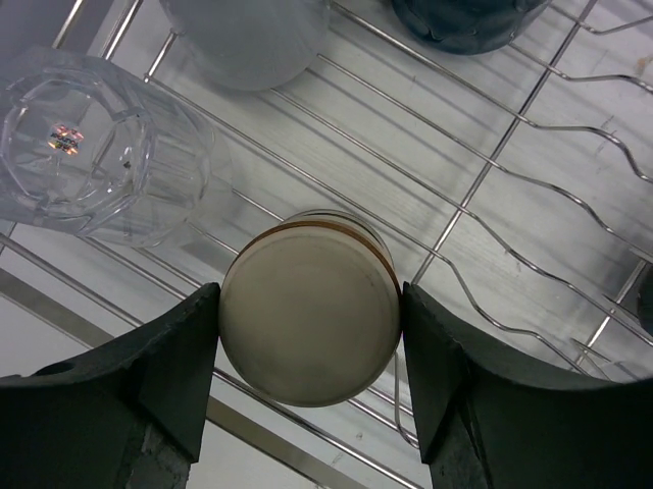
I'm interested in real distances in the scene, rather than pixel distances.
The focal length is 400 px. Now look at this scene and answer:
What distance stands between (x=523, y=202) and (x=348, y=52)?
0.14 metres

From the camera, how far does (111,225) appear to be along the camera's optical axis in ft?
0.49

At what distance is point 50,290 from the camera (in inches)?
10.34

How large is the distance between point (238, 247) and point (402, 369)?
133mm

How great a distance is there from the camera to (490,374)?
0.225 feet

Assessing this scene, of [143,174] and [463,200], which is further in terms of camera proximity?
[463,200]

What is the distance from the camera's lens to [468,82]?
0.806ft

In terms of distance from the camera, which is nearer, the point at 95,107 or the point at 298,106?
the point at 95,107

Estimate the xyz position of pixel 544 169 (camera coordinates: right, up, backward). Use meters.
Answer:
(0.133, 0.049, -0.249)

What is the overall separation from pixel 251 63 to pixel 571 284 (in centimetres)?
23.1

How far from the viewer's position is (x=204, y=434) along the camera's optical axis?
0.27 meters

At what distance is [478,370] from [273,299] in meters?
0.07

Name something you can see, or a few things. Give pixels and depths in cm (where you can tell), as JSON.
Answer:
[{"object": "clear glass", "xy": [97, 148]}, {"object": "pale cup", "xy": [245, 41], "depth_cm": 17.2}, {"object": "navy mug", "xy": [464, 20], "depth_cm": 18.1}, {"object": "brown band", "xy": [355, 235]}]

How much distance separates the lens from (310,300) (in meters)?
0.12

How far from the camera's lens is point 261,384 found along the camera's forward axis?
0.13m

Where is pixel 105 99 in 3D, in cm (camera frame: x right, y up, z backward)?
(-8.0, 5.2, -13.8)

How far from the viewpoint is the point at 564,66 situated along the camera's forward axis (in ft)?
0.80

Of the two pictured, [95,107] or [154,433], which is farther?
[95,107]
